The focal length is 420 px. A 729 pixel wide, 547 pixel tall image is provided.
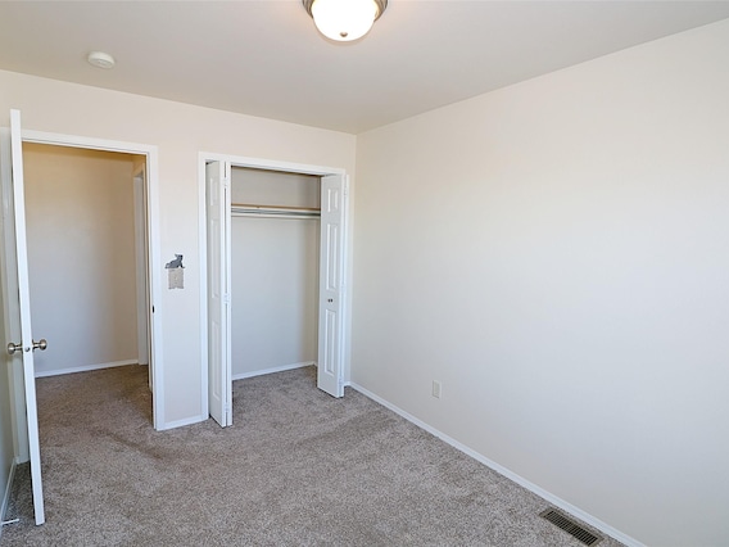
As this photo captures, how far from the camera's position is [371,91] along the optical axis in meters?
2.79

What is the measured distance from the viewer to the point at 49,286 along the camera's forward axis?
165 inches

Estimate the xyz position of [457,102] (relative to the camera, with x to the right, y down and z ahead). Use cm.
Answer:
(65, -121, 301)

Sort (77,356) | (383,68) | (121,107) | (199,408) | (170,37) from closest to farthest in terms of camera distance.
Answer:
1. (170,37)
2. (383,68)
3. (121,107)
4. (199,408)
5. (77,356)

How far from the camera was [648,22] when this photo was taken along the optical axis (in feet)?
6.18

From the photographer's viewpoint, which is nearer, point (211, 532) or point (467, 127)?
point (211, 532)

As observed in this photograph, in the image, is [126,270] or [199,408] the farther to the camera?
[126,270]

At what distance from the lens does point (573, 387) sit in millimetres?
2463

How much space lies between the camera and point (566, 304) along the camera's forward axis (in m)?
2.48

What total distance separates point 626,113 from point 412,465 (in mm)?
2444

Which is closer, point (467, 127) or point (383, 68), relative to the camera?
point (383, 68)

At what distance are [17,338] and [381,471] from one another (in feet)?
8.38

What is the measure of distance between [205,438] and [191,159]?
2118 millimetres

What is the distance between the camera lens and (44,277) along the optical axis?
4.16 m

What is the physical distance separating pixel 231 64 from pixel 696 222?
248 cm

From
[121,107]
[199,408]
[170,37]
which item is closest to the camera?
[170,37]

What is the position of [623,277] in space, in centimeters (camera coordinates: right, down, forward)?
(132, 2, 222)

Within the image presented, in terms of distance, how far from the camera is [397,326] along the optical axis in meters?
3.68

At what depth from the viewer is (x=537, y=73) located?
2482mm

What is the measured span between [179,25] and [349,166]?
2.28 meters

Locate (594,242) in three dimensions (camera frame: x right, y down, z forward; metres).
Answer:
(1.24, -0.17, 2.33)

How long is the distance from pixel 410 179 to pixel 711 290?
2.11m

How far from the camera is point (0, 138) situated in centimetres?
248
